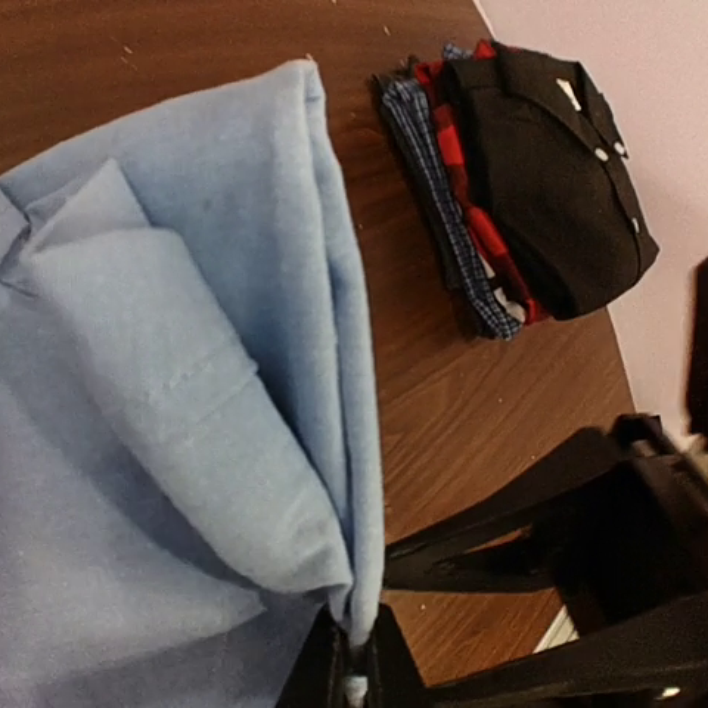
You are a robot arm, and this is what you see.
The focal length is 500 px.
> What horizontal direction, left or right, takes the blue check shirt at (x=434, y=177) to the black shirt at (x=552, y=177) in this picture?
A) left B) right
B) right
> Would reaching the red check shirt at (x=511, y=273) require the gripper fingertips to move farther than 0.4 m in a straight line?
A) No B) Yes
A) No
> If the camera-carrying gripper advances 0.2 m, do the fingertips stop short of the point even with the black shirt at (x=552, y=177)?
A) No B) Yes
B) Yes
